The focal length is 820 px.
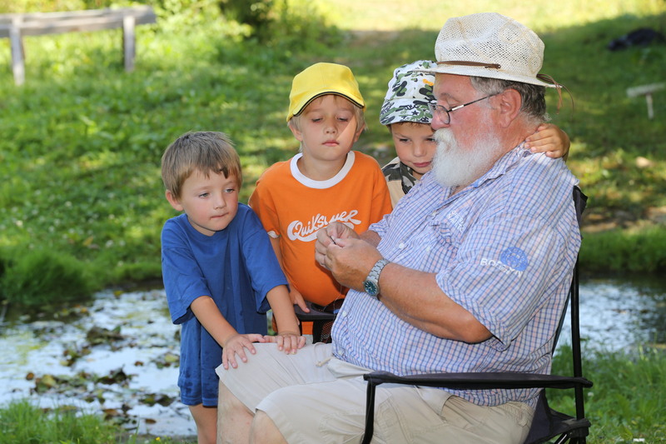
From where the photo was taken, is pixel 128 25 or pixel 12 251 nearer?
pixel 12 251

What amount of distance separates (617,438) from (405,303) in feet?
4.92

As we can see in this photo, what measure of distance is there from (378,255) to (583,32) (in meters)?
13.4

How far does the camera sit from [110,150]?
8.53 metres

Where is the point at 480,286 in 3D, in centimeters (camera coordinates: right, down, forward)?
(42, 18, 230)

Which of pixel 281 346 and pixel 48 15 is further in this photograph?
pixel 48 15

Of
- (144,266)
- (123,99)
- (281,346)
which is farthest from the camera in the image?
(123,99)

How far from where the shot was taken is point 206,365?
306 centimetres

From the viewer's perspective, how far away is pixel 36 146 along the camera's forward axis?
850 centimetres

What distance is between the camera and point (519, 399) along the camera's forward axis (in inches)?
102

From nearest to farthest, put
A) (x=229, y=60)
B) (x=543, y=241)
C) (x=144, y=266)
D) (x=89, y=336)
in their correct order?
1. (x=543, y=241)
2. (x=89, y=336)
3. (x=144, y=266)
4. (x=229, y=60)

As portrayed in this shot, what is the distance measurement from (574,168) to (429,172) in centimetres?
519

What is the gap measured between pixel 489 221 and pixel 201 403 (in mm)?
1365

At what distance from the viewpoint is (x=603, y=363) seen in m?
4.40

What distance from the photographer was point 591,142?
28.3 feet

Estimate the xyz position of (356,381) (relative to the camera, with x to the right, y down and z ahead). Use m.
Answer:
(0.07, 0.50, 2.54)

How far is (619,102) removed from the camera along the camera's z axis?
10.2 meters

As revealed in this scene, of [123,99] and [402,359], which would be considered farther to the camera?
[123,99]

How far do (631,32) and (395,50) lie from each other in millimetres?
3778

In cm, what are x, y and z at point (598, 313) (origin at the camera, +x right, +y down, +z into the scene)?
(178, 61, 548)

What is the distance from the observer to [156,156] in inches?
330

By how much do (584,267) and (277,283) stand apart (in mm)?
3847

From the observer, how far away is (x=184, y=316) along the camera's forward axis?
297 centimetres
